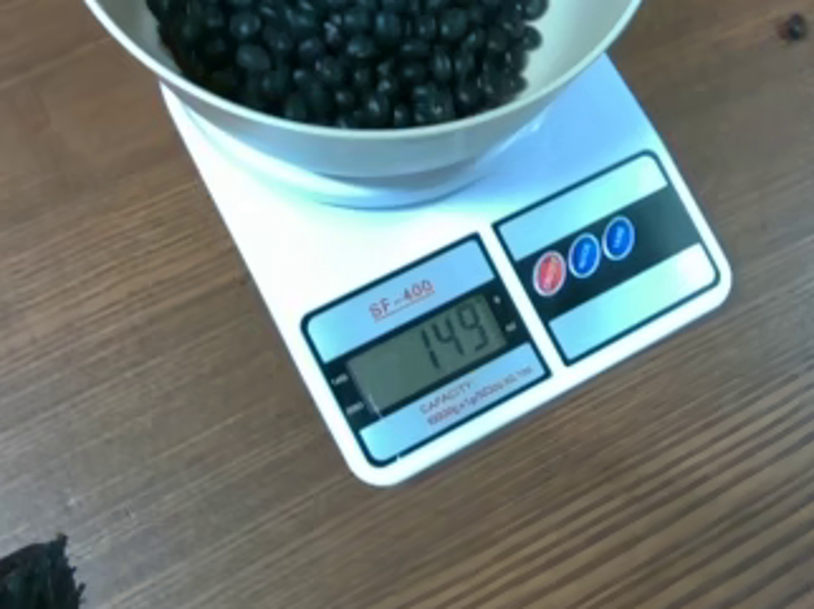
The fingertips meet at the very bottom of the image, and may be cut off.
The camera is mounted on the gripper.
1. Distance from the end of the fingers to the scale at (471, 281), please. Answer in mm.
189 mm
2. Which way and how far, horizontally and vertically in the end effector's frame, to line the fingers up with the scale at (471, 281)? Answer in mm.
2 mm to the left; 44 mm down
